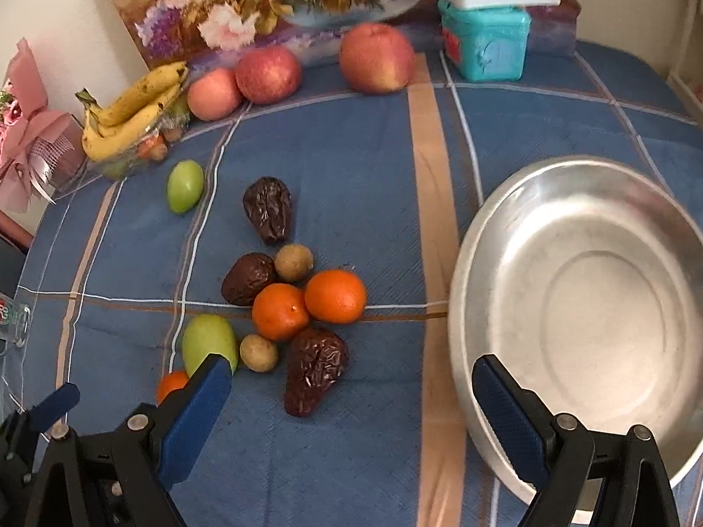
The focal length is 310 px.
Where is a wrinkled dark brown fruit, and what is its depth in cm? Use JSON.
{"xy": [315, 353], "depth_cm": 16.3}
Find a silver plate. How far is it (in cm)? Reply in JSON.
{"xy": [592, 285], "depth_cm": 15.9}
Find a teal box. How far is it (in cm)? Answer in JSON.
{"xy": [486, 42], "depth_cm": 20.9}
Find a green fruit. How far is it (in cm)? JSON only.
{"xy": [187, 178], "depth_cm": 25.5}
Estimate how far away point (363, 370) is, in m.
0.18
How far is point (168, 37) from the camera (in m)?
0.28
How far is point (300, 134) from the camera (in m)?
0.27
